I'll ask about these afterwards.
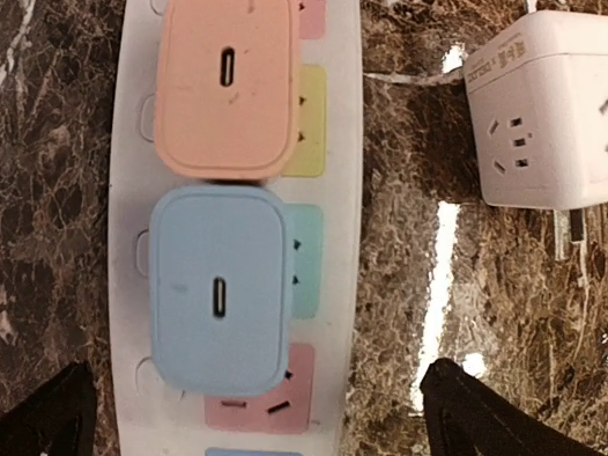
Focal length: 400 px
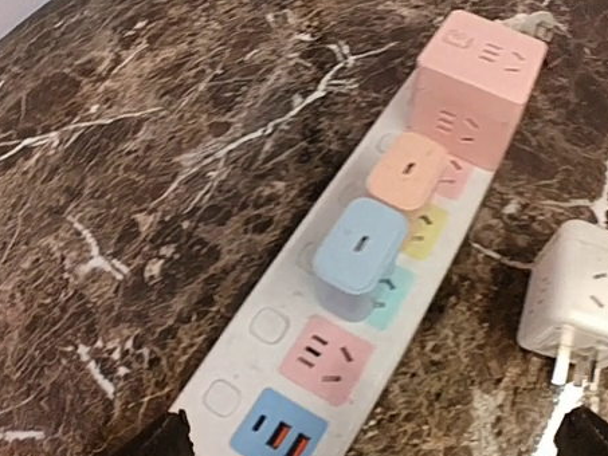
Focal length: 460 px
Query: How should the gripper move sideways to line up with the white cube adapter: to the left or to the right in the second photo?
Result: right
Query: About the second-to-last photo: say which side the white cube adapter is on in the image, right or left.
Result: right
